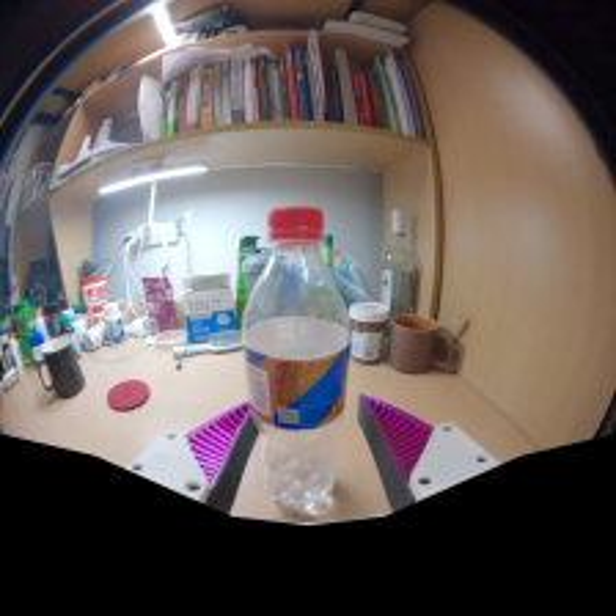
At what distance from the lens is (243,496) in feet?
0.579

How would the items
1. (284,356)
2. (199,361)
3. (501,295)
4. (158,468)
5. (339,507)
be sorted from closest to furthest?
(158,468)
(284,356)
(339,507)
(501,295)
(199,361)

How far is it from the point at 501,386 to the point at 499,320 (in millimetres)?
109

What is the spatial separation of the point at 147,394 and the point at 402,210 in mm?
707

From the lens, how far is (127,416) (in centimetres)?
25.5

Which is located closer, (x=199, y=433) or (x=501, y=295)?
(x=199, y=433)

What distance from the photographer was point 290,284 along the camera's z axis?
0.411 feet

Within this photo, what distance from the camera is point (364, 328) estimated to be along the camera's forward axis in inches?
17.99

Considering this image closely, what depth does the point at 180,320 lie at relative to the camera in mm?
636

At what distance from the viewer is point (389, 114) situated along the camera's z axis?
378 millimetres

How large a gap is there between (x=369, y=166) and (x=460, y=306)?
47.5 cm

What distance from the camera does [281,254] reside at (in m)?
0.131

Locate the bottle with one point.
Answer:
[298,345]

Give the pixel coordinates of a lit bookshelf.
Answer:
[276, 97]

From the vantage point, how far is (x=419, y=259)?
0.520 meters

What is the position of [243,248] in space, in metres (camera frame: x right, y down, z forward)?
(-0.163, -0.142, 0.565)

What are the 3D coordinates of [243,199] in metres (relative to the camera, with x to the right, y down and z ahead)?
(-0.218, -0.353, 0.716)

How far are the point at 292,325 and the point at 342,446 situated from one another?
0.719ft

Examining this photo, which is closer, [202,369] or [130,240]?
[202,369]
